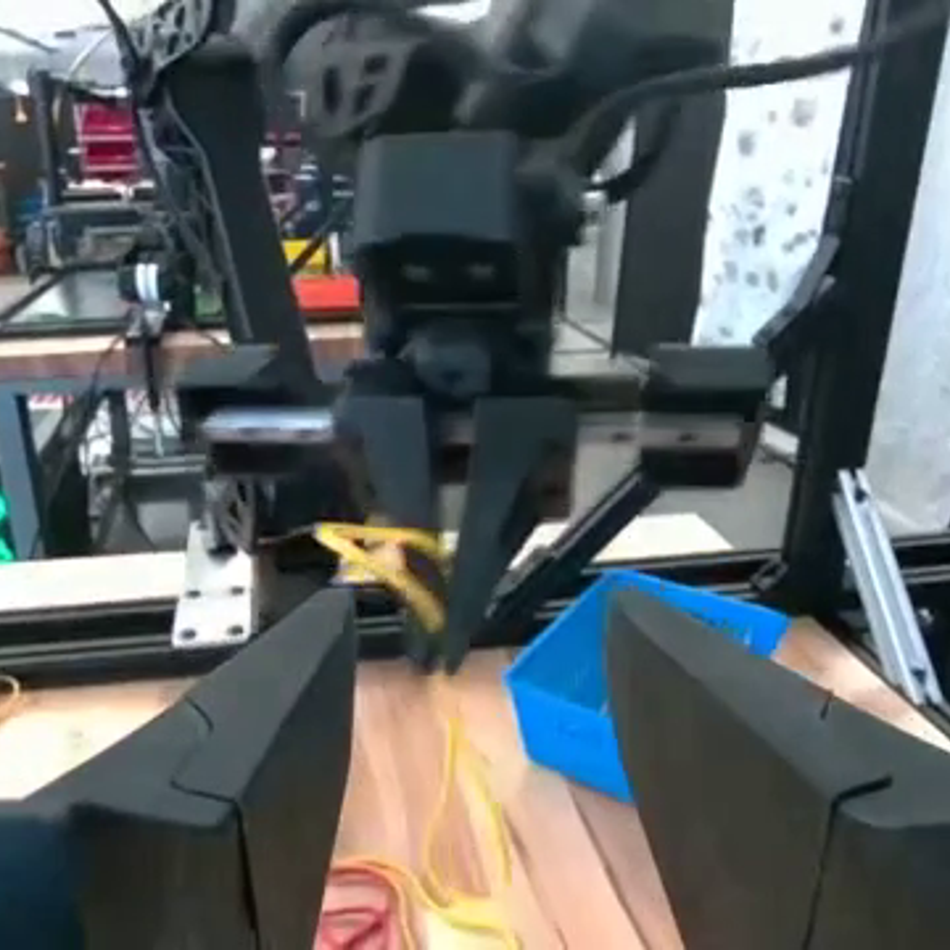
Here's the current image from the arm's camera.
### left or right to line up w/ the blue basket located at (568, 708)?
Right

### To point directly at the blue basket located at (568, 708), which way does the arm need to shift in the wrist camera view, upward or downward?
Down

### Moving forward 7 inches along where it's aimed, does the hand stay short of the blue basket located at (568, 708)? (Y/N)
Y

